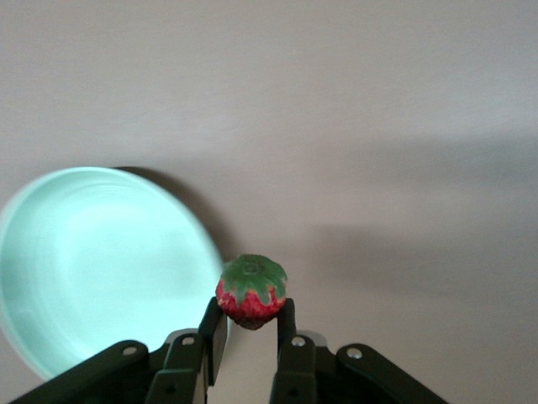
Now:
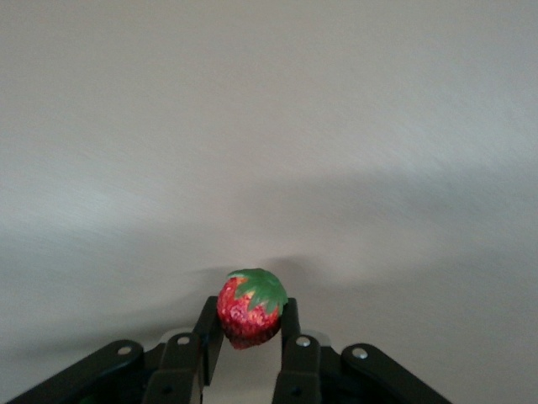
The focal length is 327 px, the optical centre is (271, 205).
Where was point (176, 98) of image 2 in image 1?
[510, 40]
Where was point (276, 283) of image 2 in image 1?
moved
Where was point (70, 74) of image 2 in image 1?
[417, 13]
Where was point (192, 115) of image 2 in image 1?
[522, 56]
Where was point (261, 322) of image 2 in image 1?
moved
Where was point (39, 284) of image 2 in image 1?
[365, 185]
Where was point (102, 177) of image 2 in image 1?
[430, 105]
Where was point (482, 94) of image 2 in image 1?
out of view
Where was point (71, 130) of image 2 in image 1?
[410, 64]
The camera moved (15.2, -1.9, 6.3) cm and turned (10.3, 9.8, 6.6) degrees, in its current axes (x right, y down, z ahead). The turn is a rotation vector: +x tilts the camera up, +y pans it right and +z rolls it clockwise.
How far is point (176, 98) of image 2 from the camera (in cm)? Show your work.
In image 1: (510, 40)
Lens distortion: small
Corrected for the turn = (510, 40) rotated by (-10.3, -9.8, -6.6) degrees = (407, 101)
Parallax in x = 407 - 176 = 231 px
Pixels from centre = 407 - 271 = 136 px
Depth = (focal length * move right - pixels from centre * move ahead) / parallax = (327 * 15.2 - 136 * 6.3) / 231 = (4970.4 - 856.8) / 231 = 4113.6 / 231 = 17.8 cm
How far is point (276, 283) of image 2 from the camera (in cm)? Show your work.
In image 1: it moved, so can't triangulate
Depth ≈ 14.4 cm
